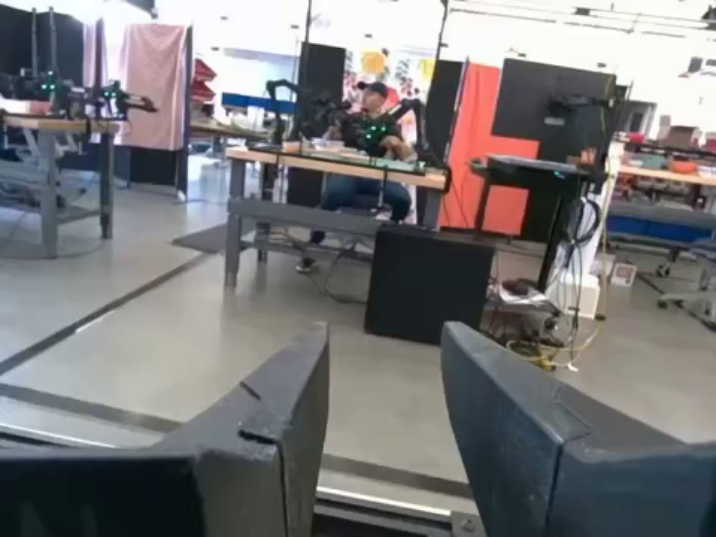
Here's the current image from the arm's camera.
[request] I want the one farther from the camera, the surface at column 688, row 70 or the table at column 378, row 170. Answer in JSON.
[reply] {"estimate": "surface at column 688, row 70"}
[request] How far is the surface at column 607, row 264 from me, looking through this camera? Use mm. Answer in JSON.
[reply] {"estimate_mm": 3486}
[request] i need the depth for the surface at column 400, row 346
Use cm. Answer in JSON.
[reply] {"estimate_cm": 245.7}
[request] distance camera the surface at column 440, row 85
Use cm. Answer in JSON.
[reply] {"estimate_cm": 456.9}
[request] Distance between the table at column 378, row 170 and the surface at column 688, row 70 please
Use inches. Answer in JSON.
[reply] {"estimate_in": 152.3}
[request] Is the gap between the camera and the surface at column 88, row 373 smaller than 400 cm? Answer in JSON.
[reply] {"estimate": true}
